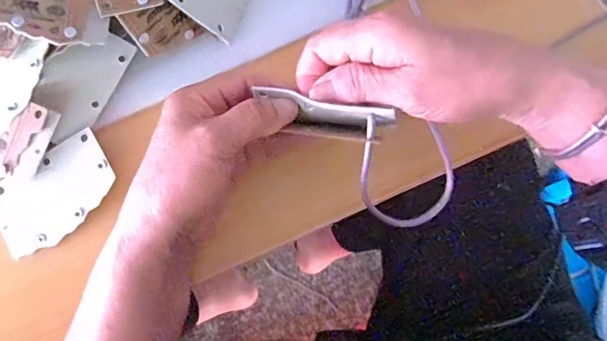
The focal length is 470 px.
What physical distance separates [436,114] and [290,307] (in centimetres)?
81.7

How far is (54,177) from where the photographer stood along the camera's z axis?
0.298m

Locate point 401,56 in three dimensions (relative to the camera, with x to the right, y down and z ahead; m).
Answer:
(0.050, -0.060, 0.250)

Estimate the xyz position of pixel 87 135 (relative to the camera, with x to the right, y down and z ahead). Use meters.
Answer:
(-0.146, -0.023, 0.301)

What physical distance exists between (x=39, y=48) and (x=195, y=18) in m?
0.103

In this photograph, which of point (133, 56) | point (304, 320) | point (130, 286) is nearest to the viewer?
point (130, 286)

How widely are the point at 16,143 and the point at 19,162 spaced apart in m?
0.013

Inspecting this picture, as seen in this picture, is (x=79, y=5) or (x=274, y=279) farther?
(x=274, y=279)

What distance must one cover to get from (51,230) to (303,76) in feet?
0.633

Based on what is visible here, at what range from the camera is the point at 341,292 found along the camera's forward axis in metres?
1.008

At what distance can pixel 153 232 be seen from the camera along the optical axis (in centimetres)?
24.7

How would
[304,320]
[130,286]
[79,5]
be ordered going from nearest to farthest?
[130,286] < [79,5] < [304,320]

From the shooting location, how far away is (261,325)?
38.83 inches

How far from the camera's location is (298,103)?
27.9 cm

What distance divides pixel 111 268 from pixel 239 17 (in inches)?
7.72

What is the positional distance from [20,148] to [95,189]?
0.059 meters

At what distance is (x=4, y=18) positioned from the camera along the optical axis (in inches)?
10.11

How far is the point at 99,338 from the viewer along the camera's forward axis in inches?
9.72

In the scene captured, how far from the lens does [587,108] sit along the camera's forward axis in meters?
0.256

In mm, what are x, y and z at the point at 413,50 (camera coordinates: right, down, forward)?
(55, -62, 246)

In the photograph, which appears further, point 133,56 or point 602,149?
point 133,56

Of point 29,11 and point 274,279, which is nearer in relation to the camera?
point 29,11

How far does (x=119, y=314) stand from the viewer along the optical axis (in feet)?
0.820
